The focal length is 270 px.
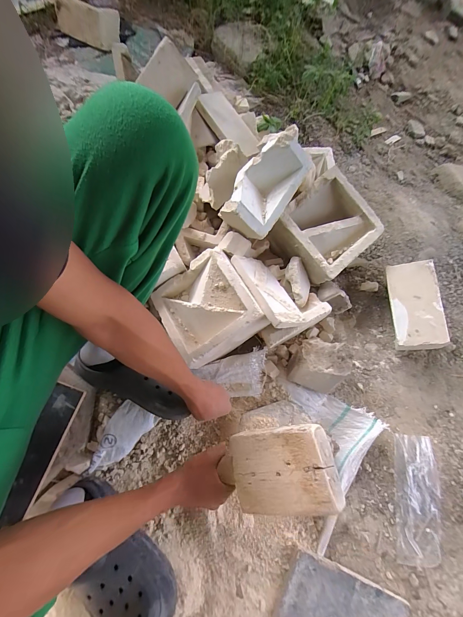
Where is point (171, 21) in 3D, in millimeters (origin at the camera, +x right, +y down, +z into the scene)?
(-221, -1066, 1012)

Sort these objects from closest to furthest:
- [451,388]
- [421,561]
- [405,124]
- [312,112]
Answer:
[421,561], [451,388], [312,112], [405,124]

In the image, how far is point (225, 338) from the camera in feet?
1.806

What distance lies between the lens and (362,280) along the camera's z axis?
2.462ft

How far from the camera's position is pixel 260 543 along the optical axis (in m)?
0.509

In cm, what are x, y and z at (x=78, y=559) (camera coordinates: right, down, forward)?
(-16.4, 27.0, 29.3)

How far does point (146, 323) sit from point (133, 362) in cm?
6.7

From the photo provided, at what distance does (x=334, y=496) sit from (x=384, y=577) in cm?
40.5

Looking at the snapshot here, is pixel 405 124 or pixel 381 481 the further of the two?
pixel 405 124

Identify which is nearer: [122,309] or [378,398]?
[122,309]

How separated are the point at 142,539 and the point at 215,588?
0.157m

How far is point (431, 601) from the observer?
0.526 metres

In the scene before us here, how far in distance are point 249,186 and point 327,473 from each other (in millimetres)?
540

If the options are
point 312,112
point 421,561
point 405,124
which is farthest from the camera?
point 405,124

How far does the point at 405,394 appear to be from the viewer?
66.2 centimetres

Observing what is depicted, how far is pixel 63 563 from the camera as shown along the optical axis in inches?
11.09

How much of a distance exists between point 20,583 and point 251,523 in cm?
37.7

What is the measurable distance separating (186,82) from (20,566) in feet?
3.102

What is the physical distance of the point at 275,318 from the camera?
533 millimetres

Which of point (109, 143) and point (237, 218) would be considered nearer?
point (109, 143)

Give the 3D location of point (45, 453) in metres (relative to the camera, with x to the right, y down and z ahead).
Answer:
(-0.309, 0.240, 0.453)

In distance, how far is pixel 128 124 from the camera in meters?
0.240

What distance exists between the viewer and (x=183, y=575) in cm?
47.5
